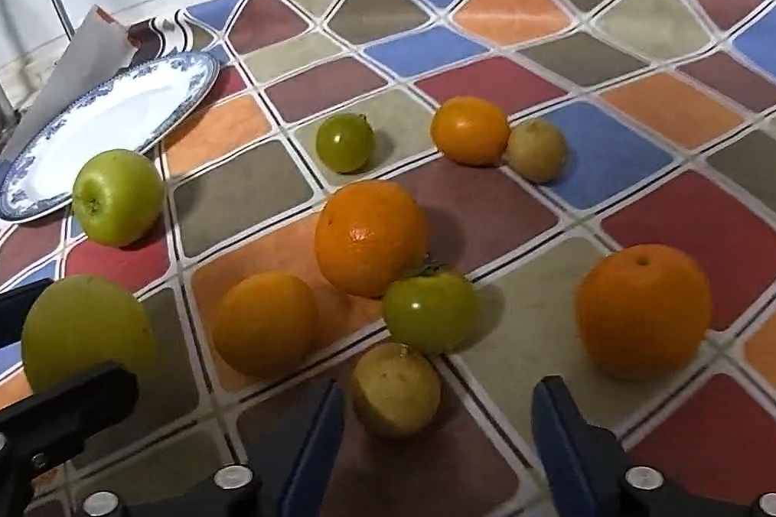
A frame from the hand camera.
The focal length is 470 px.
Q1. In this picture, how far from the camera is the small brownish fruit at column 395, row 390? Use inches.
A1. 4.8 inches from the camera.

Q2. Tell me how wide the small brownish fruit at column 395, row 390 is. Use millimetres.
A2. 25 millimetres or so.

